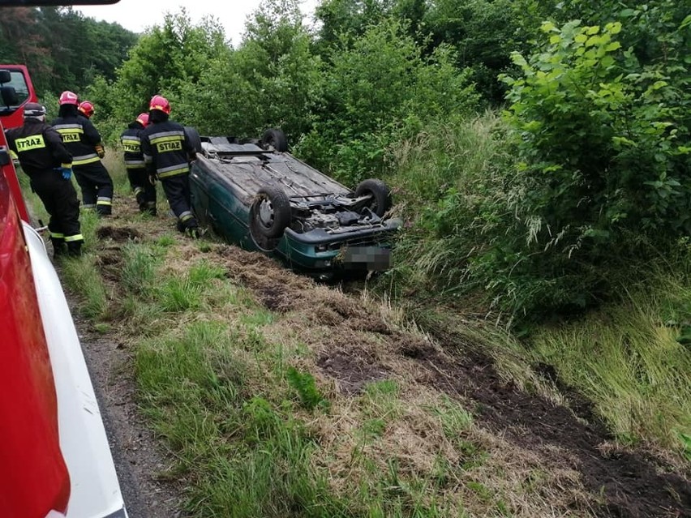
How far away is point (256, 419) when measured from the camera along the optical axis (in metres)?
2.24

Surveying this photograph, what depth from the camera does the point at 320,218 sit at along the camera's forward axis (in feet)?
16.1

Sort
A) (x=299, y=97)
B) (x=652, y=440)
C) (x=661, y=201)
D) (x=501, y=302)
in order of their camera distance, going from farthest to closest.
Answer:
(x=299, y=97)
(x=501, y=302)
(x=661, y=201)
(x=652, y=440)

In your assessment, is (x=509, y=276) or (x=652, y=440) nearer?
(x=652, y=440)

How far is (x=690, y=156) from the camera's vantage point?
3.31 metres

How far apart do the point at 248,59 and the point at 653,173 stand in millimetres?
7023

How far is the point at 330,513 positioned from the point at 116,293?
9.37ft

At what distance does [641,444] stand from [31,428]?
2634mm

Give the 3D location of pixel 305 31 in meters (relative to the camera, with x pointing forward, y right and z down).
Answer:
(8.80, -0.73, -4.13)

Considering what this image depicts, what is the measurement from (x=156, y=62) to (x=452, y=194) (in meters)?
10.9

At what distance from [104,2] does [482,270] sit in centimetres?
328

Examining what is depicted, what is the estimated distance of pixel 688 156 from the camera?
3322 mm

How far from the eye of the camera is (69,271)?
4.46 metres

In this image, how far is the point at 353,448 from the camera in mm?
2047

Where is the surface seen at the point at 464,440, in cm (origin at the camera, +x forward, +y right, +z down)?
(218, 53, 82)

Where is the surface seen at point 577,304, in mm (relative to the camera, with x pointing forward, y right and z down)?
(3547, 1691, 332)

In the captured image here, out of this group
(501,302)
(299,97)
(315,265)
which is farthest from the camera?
(299,97)

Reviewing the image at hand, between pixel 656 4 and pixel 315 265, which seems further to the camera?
pixel 315 265

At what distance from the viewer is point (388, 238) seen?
5.00m

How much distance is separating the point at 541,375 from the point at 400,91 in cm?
533

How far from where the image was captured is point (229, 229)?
579 centimetres

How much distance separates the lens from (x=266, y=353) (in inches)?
111

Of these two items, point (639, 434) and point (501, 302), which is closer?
point (639, 434)
